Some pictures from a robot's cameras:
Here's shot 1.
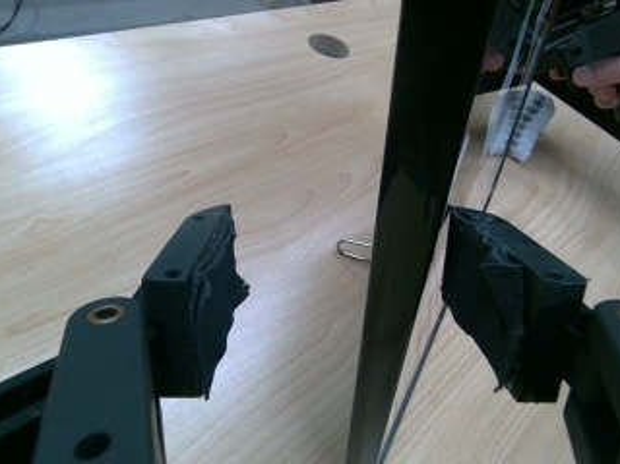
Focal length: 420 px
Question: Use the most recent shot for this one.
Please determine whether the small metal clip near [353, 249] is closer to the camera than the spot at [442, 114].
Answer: No

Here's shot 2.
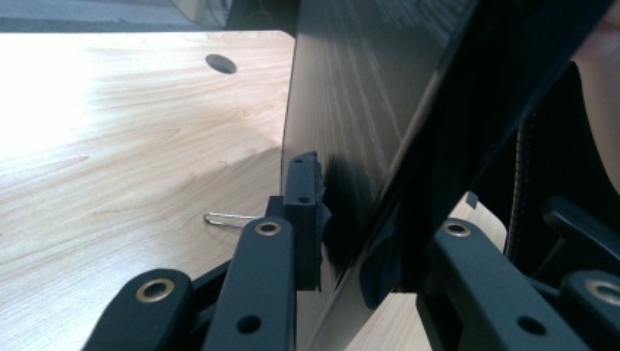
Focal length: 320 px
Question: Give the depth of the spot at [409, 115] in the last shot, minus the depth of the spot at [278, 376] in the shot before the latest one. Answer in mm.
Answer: -184 mm

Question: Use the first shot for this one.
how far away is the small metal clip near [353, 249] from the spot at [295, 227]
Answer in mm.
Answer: ~45 mm

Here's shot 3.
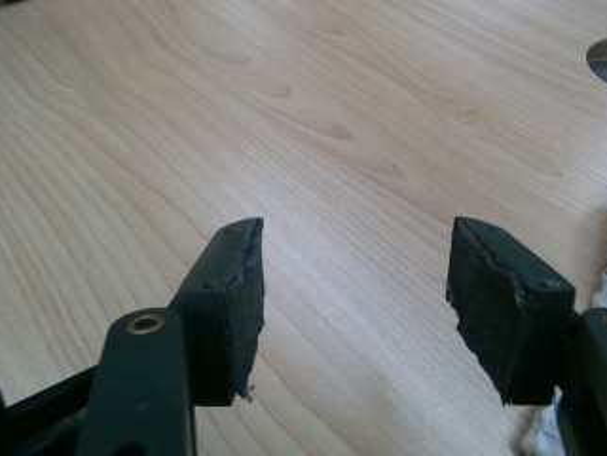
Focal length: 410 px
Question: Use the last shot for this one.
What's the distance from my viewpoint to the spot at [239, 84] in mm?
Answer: ~257 mm

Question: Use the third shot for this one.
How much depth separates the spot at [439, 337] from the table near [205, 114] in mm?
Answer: ~75 mm

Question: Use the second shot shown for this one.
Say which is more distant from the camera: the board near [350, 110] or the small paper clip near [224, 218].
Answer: The small paper clip

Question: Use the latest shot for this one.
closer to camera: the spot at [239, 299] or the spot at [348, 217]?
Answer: The spot at [239, 299]

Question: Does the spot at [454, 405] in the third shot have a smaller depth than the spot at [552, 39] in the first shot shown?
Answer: Yes

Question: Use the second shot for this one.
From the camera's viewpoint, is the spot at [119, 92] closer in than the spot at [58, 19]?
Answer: Yes

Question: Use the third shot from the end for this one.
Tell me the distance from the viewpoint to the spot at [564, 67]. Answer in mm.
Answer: ~394 mm

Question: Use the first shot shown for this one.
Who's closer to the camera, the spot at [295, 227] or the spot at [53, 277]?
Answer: The spot at [53, 277]

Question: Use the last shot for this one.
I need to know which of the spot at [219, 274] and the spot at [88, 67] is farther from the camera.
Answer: The spot at [88, 67]

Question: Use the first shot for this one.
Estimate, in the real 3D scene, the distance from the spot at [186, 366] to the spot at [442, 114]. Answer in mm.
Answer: ~62 mm

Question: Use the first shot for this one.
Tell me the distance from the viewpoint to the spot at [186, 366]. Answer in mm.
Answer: ~75 mm

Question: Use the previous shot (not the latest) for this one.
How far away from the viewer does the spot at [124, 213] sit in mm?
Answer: ~271 mm

